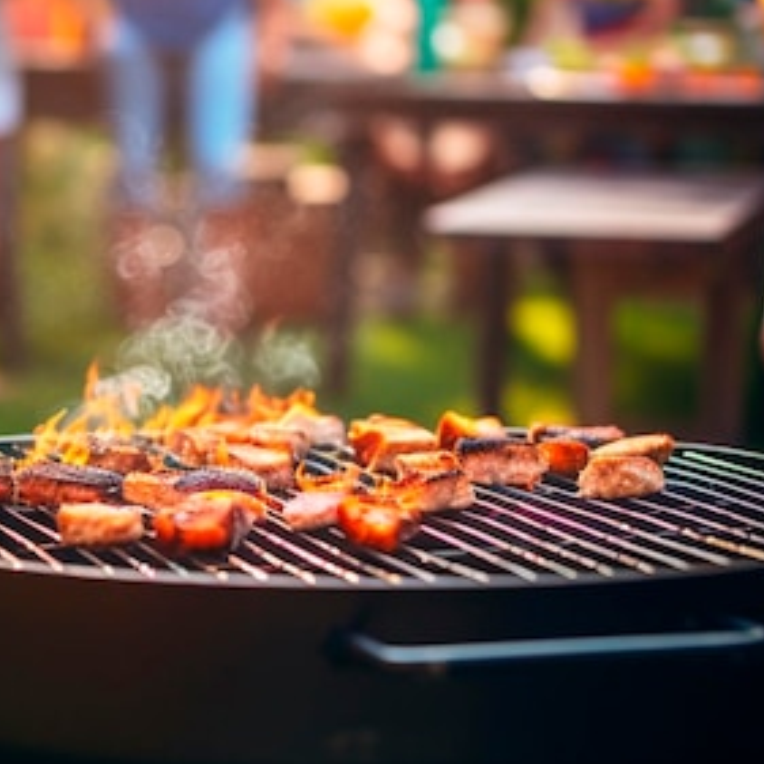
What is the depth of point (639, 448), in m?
2.873
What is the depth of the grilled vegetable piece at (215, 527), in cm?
243.2
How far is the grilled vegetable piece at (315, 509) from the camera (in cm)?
258.0
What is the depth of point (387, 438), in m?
2.898
